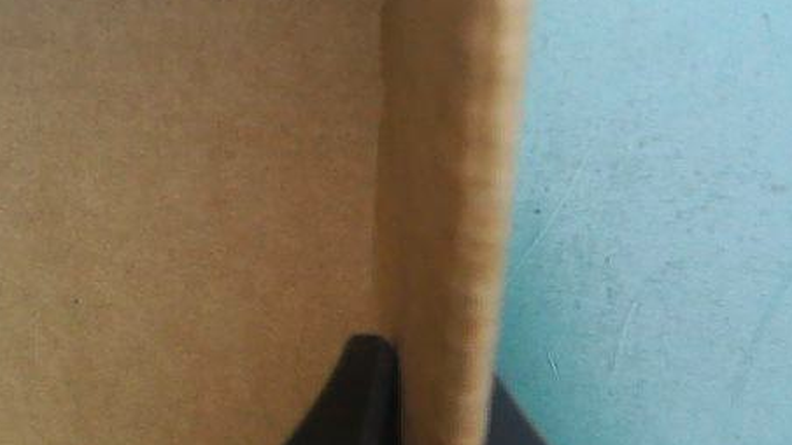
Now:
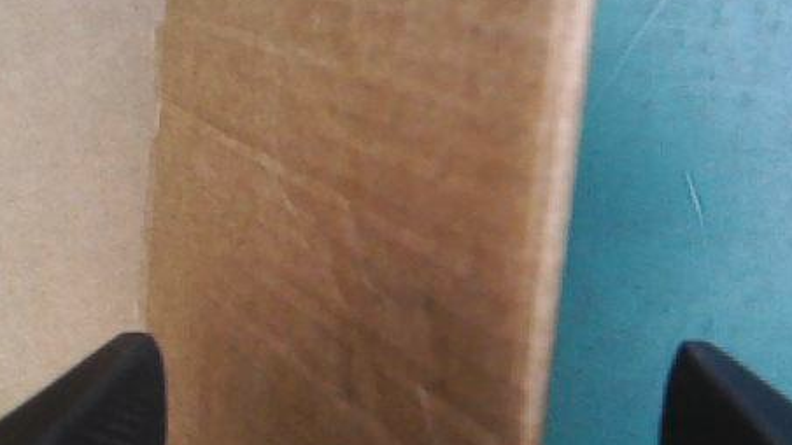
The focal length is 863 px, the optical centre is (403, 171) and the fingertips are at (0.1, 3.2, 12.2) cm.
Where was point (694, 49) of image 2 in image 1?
[547, 276]
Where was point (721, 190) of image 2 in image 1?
[567, 358]
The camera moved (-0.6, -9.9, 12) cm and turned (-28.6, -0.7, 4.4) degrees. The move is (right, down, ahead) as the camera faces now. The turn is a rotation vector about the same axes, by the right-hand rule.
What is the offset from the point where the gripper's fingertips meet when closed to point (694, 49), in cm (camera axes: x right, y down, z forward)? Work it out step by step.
In image 1: (547, 276)
Lens distortion: small
Corrected for the turn = (547, 276) rotated by (28.6, 0.7, -4.4) degrees = (559, -185)
Disparity in y = -185 - 49 = -234 px
Pixels from centre = -185 - 171 = -356 px
Depth = (focal length * move down - pixels from centre * move ahead) / disparity = (863 * (-9.9) - (-356) * 12) / (-234) = (-8543.7 - (-4272)) / (-234) = -4271.7 / (-234) = 18.3 cm
Right of the camera = (x - centre x) * depth / focal length = (694 - 403) * 18.3 / 863 = 6.2 cm
Down from the camera = (y - centre y) * depth / focal length = (49 - 171) * 18.3 / 863 = -2.6 cm
Offset = (right, down, depth) - fingertips = (6.2, -2.6, 18.3) - (0.1, 3.2, 12.2) = (6.1, -5.8, 6.1) cm
Between the fingers? no
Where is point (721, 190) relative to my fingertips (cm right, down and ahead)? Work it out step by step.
In image 1: (567, 358)
Lens distortion: small
Corrected for the turn = (567, 358) rotated by (28.6, 0.7, -4.4) degrees = (579, -97)
Disparity in y = -97 - 190 = -287 px
Pixels from centre = -97 - 171 = -268 px
Depth = (focal length * move down - pixels from centre * move ahead) / disparity = (863 * (-9.9) - (-268) * 12) / (-287) = (-8543.7 - (-3216)) / (-287) = -5327.7 / (-287) = 18.6 cm
Right of the camera = (x - centre x) * depth / focal length = (721 - 403) * 18.6 / 863 = 6.9 cm
Down from the camera = (y - centre y) * depth / focal length = (190 - 171) * 18.6 / 863 = 0.4 cm
Offset = (right, down, depth) - fingertips = (6.9, 0.4, 18.6) - (0.1, 3.2, 12.2) = (6.8, -2.8, 6.4) cm
Between the fingers? no
